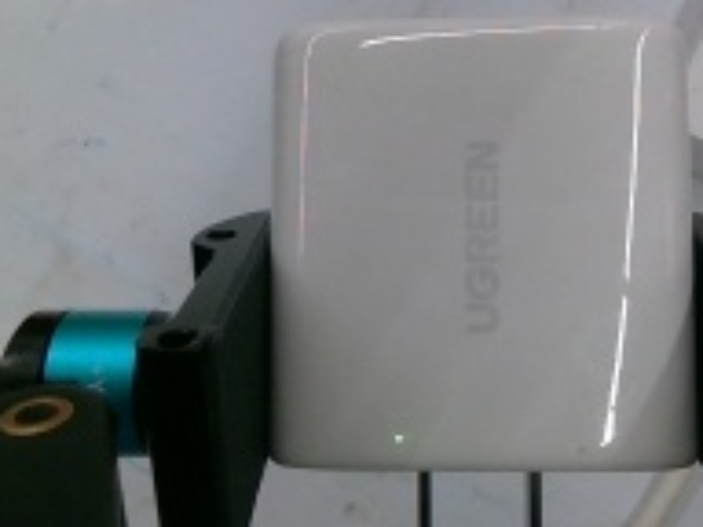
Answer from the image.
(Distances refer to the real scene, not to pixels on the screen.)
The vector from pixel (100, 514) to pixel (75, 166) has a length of 249 mm.
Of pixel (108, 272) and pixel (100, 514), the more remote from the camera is pixel (108, 272).
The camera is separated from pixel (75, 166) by 290 mm.
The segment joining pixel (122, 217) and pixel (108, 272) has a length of 20 mm.
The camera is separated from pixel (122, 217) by 284 mm.
